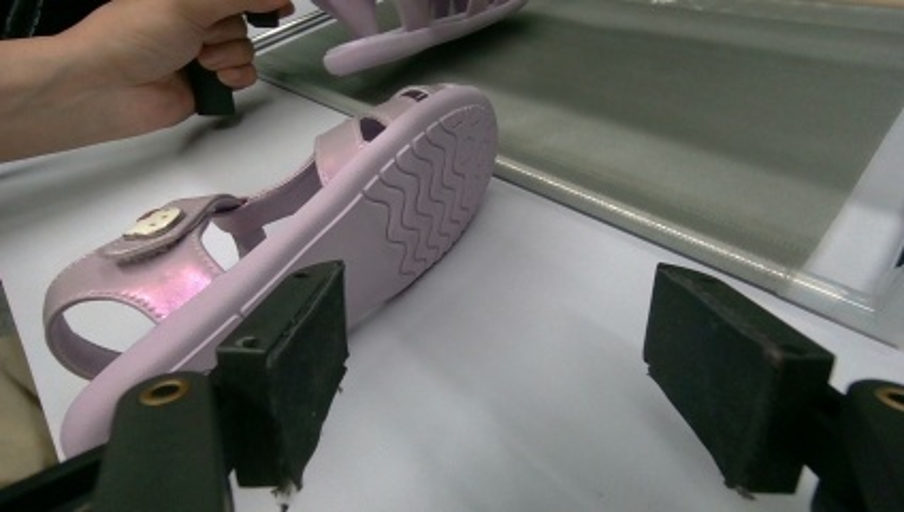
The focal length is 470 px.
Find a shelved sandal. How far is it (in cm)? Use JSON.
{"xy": [374, 208], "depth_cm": 14.1}
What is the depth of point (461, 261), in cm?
19.7
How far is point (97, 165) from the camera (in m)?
0.312
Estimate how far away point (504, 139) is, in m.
0.255
